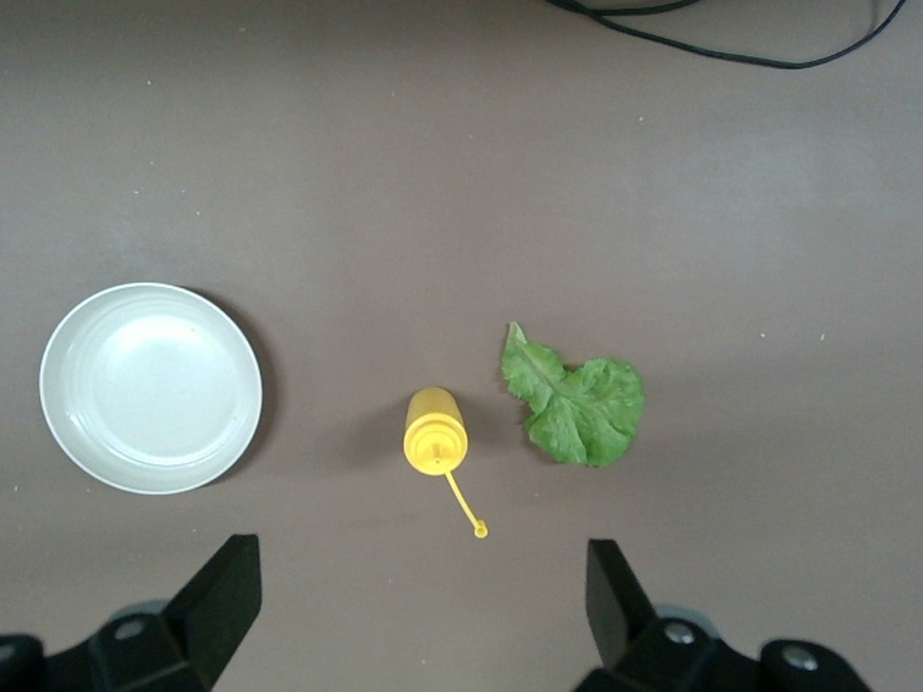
(1) In which direction, rightward or leftward from the camera, would a sideways sweep of the leaf bring it into contact with the yellow squeeze bottle seen at column 434, row 433?
A. rightward
B. leftward
Solution: B. leftward
(2) If grasping right here misses the leaf, should the retry be further to the left or right in the camera view?
A. right
B. left
Solution: A. right
